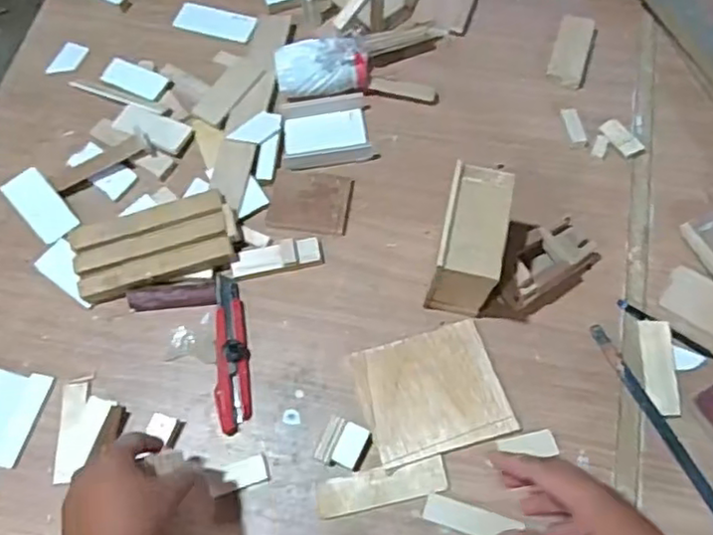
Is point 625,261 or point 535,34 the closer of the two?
point 625,261

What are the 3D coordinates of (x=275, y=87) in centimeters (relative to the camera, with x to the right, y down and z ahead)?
(-9.6, -21.5, 76.7)

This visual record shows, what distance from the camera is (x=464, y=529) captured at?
1.937 feet

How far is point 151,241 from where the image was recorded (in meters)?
0.689

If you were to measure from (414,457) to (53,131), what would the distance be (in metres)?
0.568

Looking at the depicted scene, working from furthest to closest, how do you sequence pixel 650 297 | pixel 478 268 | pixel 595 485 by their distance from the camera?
pixel 650 297 > pixel 478 268 > pixel 595 485

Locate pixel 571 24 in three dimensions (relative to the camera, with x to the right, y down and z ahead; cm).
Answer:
(26.0, -29.5, 78.6)

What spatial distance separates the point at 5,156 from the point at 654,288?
0.750 m

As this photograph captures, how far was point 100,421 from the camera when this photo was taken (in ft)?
1.992

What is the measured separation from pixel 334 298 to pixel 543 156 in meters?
0.295

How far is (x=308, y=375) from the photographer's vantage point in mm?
655

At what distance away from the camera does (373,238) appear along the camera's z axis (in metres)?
0.711

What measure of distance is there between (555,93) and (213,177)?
0.419 meters

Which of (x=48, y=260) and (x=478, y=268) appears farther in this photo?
(x=48, y=260)

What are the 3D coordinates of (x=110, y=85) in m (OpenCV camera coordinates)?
(-0.306, -0.227, 0.800)

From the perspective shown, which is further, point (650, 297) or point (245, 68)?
point (245, 68)

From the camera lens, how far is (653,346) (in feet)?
2.082

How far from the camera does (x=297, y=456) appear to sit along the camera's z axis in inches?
24.50

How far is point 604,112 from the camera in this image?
29.99 inches

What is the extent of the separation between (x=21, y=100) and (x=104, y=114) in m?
0.112

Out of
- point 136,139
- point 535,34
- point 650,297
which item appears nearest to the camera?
point 650,297

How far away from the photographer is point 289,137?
0.751m

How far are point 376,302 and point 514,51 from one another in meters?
0.376
